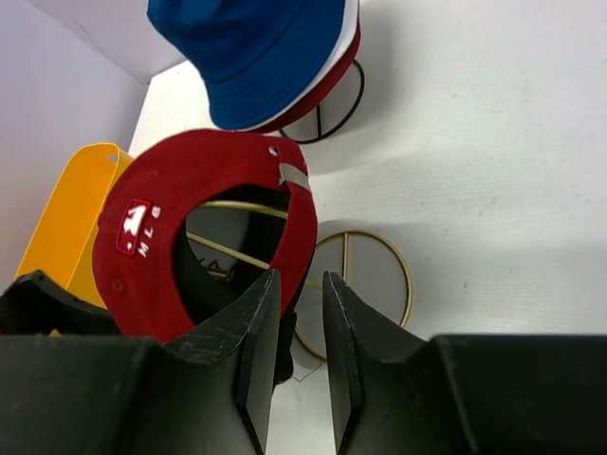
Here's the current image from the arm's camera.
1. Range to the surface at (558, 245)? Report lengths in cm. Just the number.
30.0
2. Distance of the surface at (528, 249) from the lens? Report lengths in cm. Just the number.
31.2
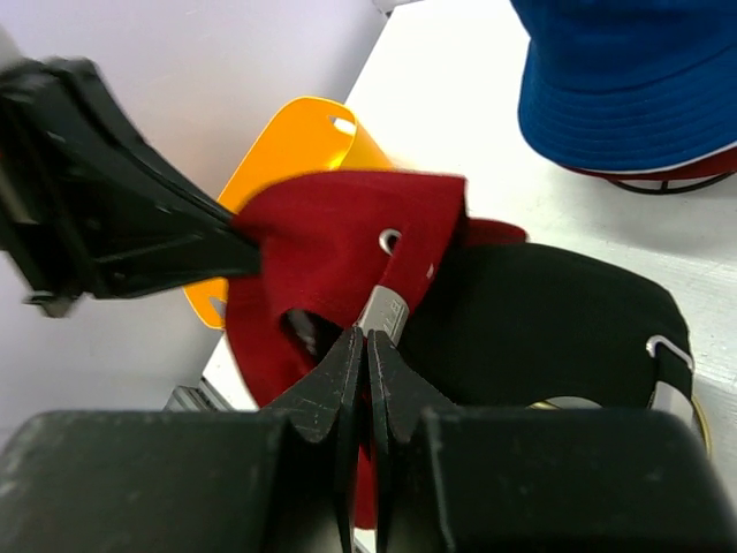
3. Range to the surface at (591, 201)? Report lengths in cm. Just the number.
42.9
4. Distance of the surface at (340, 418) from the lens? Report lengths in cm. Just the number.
8.0
